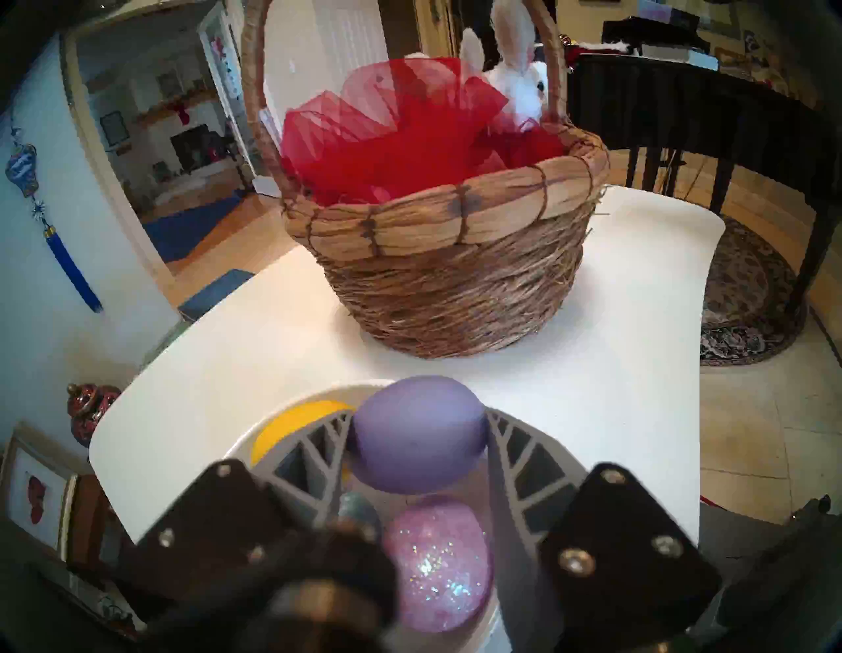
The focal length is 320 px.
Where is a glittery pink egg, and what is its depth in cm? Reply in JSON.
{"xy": [438, 566], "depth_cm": 9.5}
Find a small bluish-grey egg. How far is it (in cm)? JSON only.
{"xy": [358, 510], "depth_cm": 12.4}
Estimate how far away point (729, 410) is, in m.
0.897
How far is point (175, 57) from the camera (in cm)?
316.6
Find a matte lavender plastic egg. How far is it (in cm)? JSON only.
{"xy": [418, 434], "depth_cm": 10.3}
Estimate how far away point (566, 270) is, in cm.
21.2
